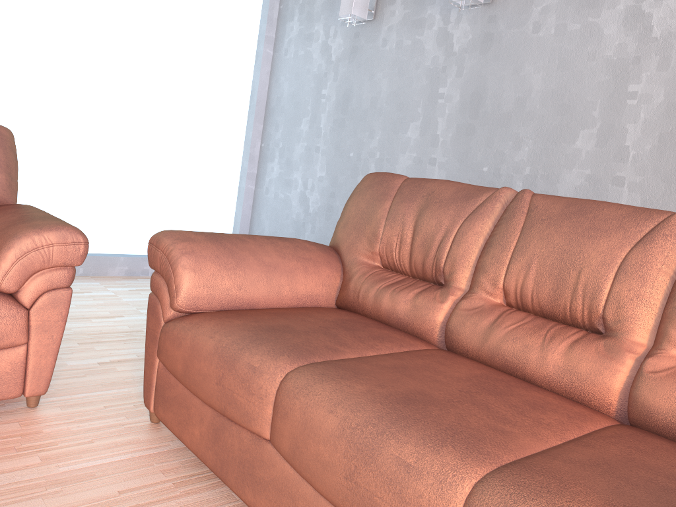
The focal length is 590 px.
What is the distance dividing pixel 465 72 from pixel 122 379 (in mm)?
2293

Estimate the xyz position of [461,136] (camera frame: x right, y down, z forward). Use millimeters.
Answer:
(666, -630, 3167)

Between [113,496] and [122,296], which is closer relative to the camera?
[113,496]

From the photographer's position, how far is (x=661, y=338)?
4.63ft

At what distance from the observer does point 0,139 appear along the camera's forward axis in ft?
7.78

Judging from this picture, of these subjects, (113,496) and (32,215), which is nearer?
(113,496)

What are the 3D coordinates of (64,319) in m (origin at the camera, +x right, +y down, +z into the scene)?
(-0.91, 0.22, 1.94)

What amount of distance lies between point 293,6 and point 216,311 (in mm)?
3214

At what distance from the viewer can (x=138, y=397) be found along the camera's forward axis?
217cm

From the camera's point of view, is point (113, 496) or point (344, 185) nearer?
point (113, 496)

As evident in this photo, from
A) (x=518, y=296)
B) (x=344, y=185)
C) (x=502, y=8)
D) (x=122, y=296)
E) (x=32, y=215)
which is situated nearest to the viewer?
(x=518, y=296)

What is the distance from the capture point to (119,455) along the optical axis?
1742 mm

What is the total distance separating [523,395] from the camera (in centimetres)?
143

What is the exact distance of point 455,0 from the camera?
9.84 feet

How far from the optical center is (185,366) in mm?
1712

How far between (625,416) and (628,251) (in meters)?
0.42

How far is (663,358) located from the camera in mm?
1378

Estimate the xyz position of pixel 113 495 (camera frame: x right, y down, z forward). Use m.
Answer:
(-0.59, 0.64, 1.54)

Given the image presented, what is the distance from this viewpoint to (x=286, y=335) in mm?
1638

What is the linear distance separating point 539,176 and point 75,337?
231 centimetres

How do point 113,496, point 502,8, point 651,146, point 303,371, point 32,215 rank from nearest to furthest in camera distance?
point 303,371 < point 113,496 < point 32,215 < point 651,146 < point 502,8

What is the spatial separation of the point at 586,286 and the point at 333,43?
295 cm

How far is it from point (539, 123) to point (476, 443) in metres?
2.09
